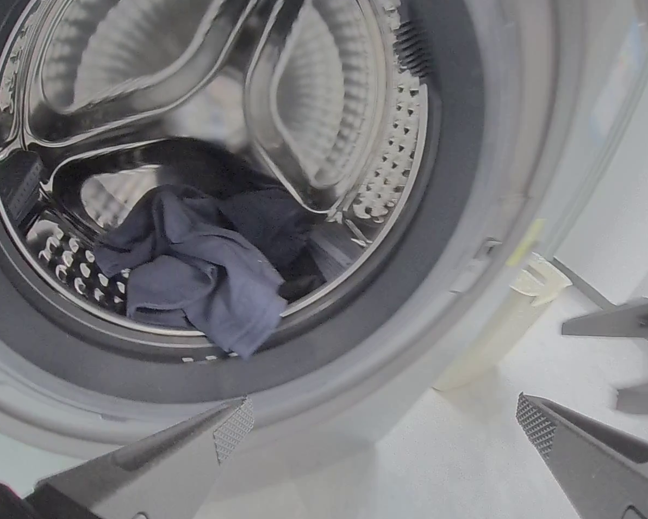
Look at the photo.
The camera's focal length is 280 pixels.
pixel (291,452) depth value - 30.8 centimetres.
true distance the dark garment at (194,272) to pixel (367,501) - 47.1 centimetres.
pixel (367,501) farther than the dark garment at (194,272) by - 15.1 centimetres.
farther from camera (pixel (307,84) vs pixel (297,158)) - Pixel (297,158).
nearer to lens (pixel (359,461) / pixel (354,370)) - Pixel (354,370).
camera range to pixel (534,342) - 92.7 centimetres.
